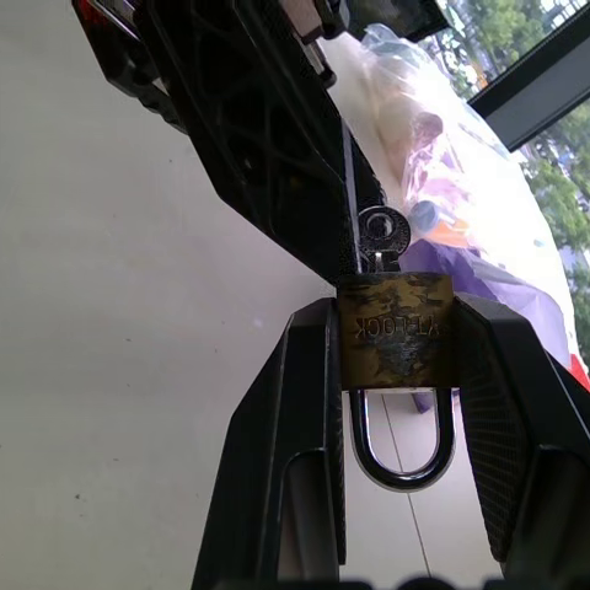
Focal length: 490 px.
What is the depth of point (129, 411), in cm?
18.8
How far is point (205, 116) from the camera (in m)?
0.10
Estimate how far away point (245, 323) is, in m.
0.25
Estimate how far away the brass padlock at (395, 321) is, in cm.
9.4
